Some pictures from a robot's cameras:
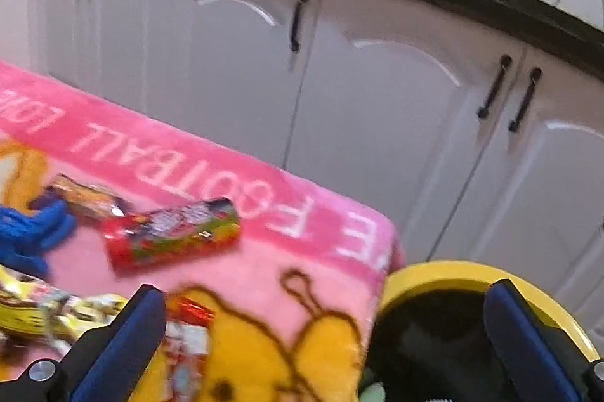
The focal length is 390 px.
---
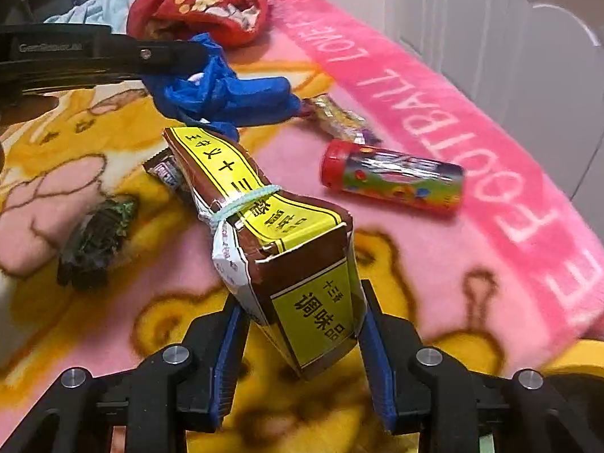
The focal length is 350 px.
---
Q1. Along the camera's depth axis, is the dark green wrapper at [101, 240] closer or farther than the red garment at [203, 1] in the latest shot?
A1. closer

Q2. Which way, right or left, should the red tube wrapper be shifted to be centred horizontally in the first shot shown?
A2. right

